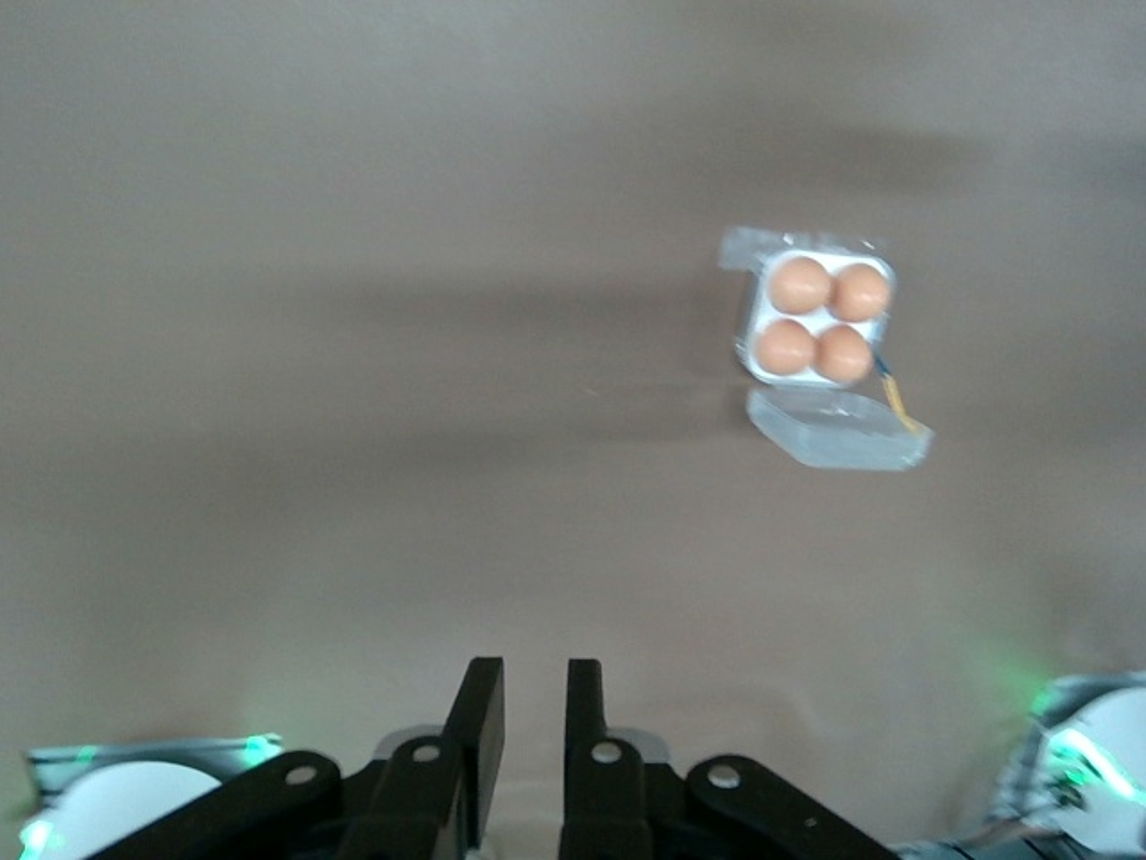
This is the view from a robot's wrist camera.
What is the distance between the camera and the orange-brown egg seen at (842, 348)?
49.9 centimetres.
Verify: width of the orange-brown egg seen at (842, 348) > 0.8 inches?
Yep.
